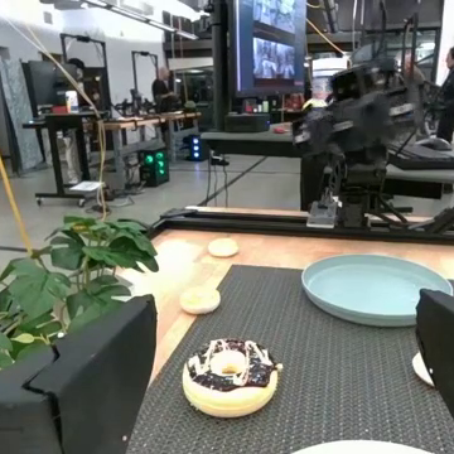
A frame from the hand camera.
gripper opening for the donut at pixel (232, 370) (inches): 3.2
dist the donut at pixel (232, 370) to the potted green plant at pixel (44, 302) (inches): 6.8
depth at the potted green plant (inches): 13.7
the donut at pixel (232, 370) camera range (inches): 13.9
